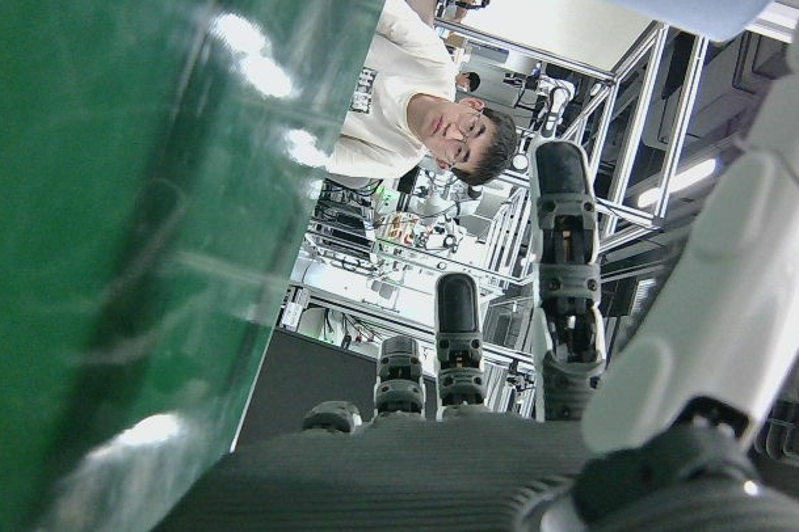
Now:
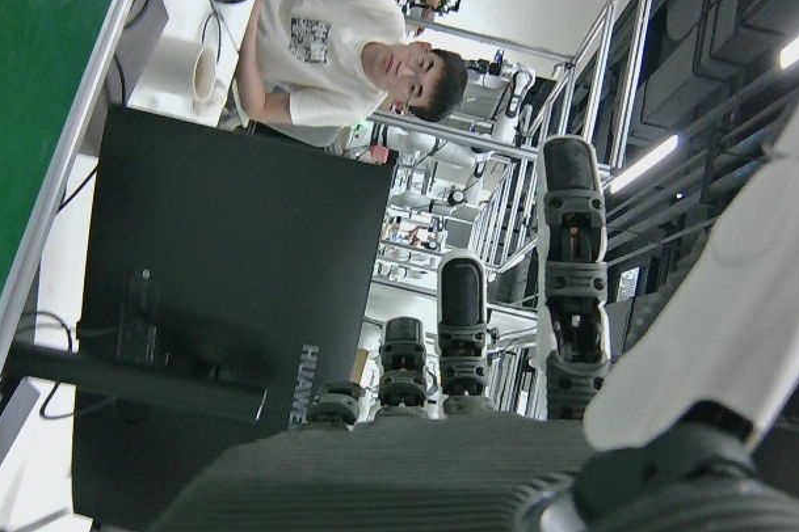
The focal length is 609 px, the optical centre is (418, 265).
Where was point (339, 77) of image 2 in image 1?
[381, 130]
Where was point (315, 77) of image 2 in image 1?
[356, 128]
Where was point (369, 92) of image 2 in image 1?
[411, 146]
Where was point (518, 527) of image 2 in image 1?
on the gripper
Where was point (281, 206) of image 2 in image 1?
hidden
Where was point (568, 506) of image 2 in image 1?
on the gripper
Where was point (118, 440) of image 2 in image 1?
out of view
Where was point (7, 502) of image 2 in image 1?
out of view
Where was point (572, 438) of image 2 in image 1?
on the gripper
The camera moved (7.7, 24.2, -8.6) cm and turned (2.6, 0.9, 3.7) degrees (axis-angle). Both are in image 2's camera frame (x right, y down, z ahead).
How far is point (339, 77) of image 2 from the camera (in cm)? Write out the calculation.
Same point in image 1: (381, 130)
Lens distortion: small
Corrected for the turn = (381, 130) rotated by (-2.6, -0.9, -3.7) degrees = (364, 162)
Shift in y = 162 - 77 = 85 px
Pixels from centre = 162 - 265 = -103 px
Depth = (focal length · move down - pixels from centre · move ahead) / shift = (609 · 24.2 - (-103) · (-8.6)) / 85 = (14737.8 - 885.8) / 85 = 13852 / 85 = 163.0 cm
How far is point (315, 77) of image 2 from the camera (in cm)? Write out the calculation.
Same point in image 1: (356, 128)
Lens distortion: small
Corrected for the turn = (356, 128) rotated by (-2.6, -0.9, -3.7) degrees = (339, 161)
Shift in y = 161 - 77 = 84 px
Pixels from centre = 161 - 265 = -104 px
Depth = (focal length · move down - pixels from centre · move ahead) / shift = (609 · 24.2 - (-104) · (-8.6)) / 84 = (14737.8 - 894.4) / 84 = 13843.4 / 84 = 164.8 cm
